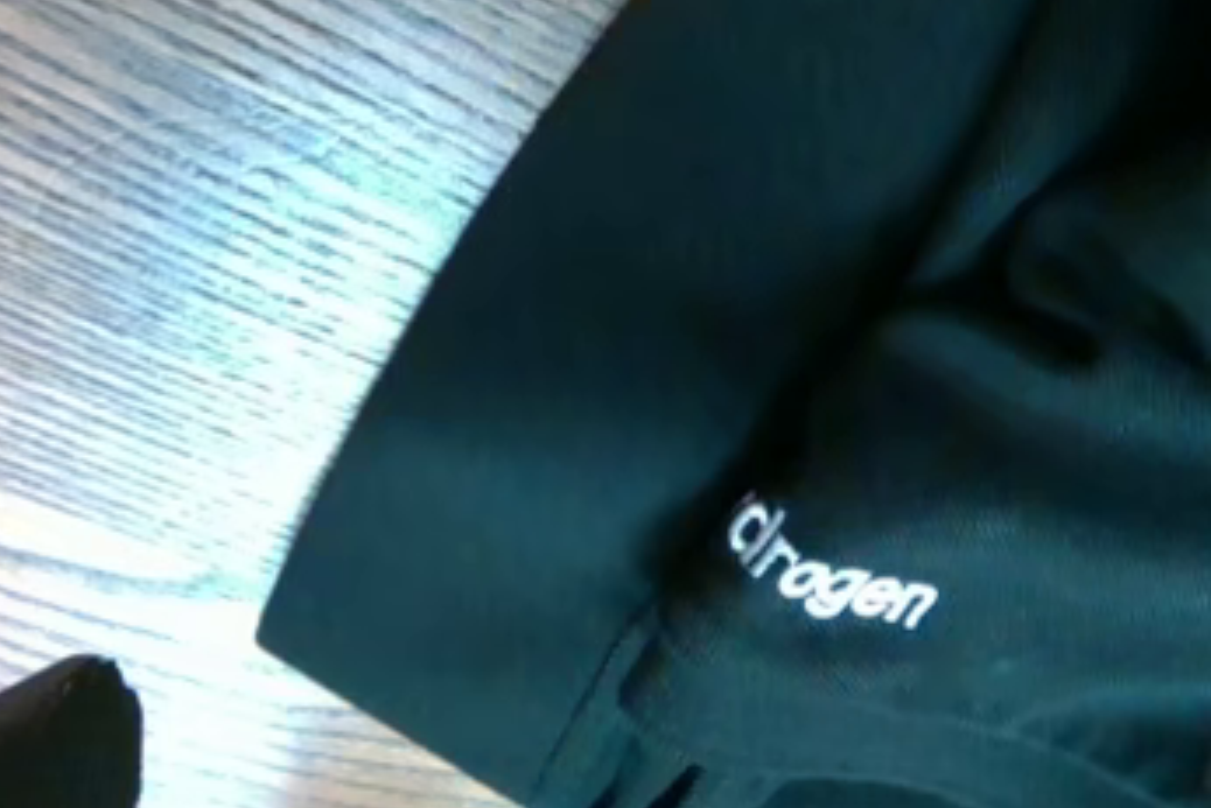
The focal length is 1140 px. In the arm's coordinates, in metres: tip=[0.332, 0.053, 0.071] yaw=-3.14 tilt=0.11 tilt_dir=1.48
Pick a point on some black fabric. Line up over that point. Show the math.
Black fabric: pixel (1195, 285)
Where the gripper would land: (684, 255)
Gap right in the image ≈ 0.062 m
Gap up in the image ≈ 0.009 m (measured parallel to the ground, though from here the point appears below the landing spot)
Image right, in the arm's axes = (cos(yaw), sin(yaw)) = (cos(-3.14), sin(-3.14)) = (-1.000, -0.002)
Image up, in the arm's axes = (-sin(yaw), cos(yaw)) = (0.002, -1.000)
Move = gap right · image right + gap up · image up = 0.062 · (-1.000, -0.002) + 0.009 · (0.002, -1.000) = (-0.062, -0.009) m
New position = tip + move = (0.332, 0.053) + (-0.062, -0.009) = (0.270, 0.044) m
Distance to move = √((-0.062)² + (-0.009)²) = 0.063 m
Already lined up (within 0.02 m)? 0.063 ≥ 0.02, so no
